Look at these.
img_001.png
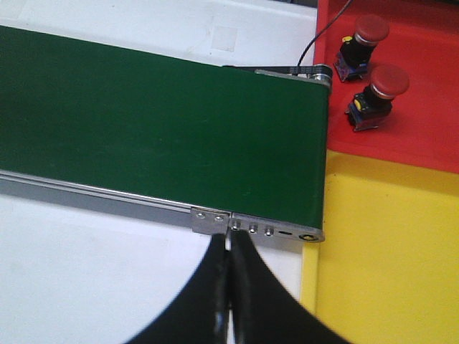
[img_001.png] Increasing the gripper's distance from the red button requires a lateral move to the left.
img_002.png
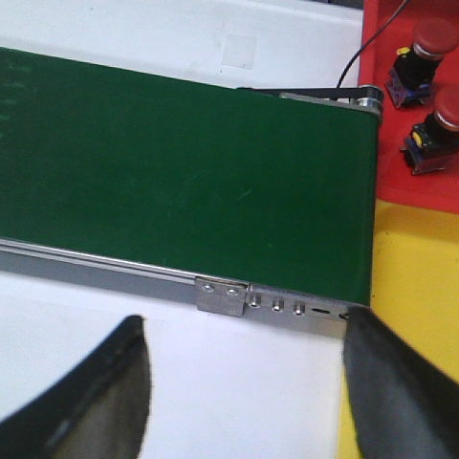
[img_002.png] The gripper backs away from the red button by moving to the left.
